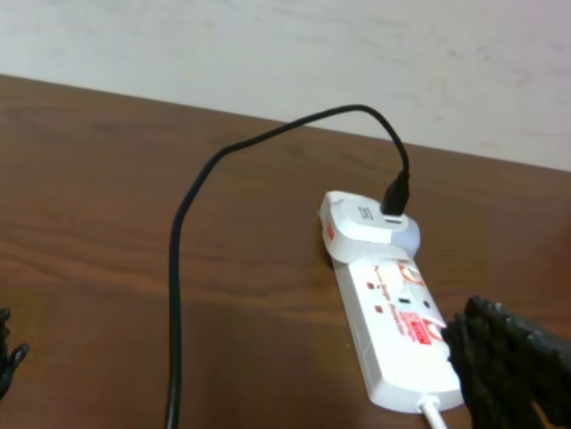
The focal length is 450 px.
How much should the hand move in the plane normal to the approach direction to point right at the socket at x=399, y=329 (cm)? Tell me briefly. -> Move 11.7 cm right and 13.9 cm down.
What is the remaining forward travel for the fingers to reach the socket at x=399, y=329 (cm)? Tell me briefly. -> That'd be 15.6 cm.
